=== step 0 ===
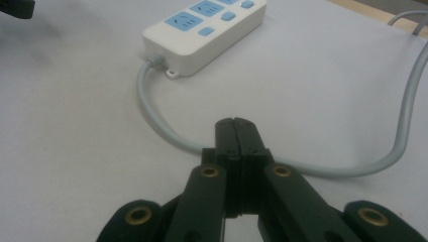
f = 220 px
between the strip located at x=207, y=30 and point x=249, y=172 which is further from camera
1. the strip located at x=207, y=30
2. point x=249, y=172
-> 1.
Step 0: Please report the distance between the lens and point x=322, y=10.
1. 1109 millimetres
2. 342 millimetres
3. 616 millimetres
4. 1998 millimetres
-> 2.
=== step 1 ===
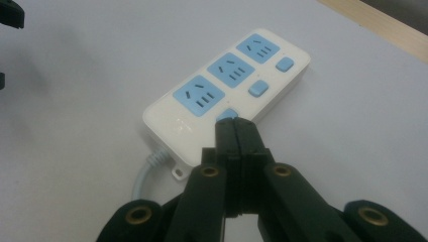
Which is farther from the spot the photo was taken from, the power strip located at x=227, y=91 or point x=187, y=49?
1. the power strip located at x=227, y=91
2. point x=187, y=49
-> 2.
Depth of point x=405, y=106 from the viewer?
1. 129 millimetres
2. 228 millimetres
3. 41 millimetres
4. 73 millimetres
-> 2.
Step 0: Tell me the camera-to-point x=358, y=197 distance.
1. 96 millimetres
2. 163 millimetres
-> 2.
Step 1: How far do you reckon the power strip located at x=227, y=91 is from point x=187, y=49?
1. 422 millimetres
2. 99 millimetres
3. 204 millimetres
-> 2.
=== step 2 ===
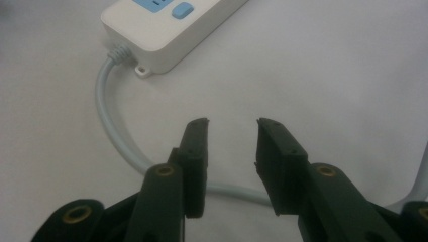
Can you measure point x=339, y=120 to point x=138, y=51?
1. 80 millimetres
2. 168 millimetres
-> 2.
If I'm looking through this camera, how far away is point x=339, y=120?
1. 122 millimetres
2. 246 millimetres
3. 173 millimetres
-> 3.
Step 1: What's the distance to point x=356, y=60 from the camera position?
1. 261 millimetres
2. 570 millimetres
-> 1.
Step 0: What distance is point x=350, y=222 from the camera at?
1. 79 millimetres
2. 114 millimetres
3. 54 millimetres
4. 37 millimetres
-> 3.
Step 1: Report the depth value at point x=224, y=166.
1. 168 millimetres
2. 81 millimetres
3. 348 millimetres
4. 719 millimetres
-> 2.
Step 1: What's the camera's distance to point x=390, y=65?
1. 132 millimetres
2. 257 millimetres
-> 2.
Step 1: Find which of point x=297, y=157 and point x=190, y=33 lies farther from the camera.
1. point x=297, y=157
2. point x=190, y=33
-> 2.
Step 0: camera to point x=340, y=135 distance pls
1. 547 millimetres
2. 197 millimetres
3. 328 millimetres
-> 2.
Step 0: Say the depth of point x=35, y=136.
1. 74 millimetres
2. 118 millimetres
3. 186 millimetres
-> 3.
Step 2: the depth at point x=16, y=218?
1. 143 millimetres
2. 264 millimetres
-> 1.
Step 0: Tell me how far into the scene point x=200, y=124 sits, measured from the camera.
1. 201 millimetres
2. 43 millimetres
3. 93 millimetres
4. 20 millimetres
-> 1.
